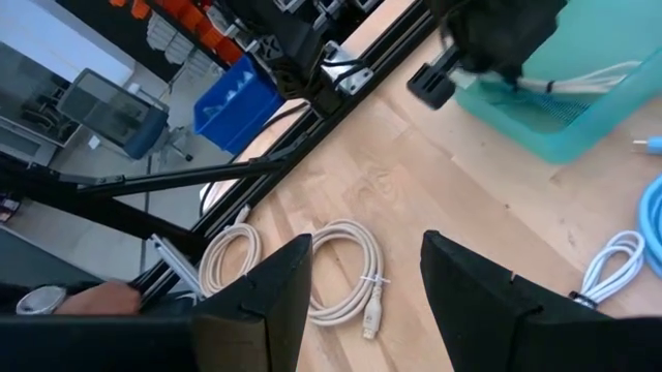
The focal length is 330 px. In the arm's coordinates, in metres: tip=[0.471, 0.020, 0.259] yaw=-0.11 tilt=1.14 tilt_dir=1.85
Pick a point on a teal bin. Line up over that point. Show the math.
Teal bin: at (607, 35)
Going straight down, the gripper lands at: (547, 358)
Gap right in the picture ≈ 0.165 m
Gap up in the picture ≈ 0.296 m
Picture right, in the arm's axes = (cos(yaw), sin(yaw)) = (cos(-0.11), sin(-0.11)) = (0.994, -0.110)
Picture up, in the arm's axes = (-sin(yaw), cos(yaw)) = (0.110, 0.994)
Move = gap right × picture right + gap up × picture up = 0.165 × (0.994, -0.110) + 0.296 × (0.110, 0.994) = (0.197, 0.276) m
Target = tip + move = (0.471, 0.020) + (0.197, 0.276) = (0.668, 0.296) m
Distance to move = √(0.197² + 0.276²) = 0.339 m
Lined up to begin with (within 0.02 m)? 0.339 ≥ 0.02, so no
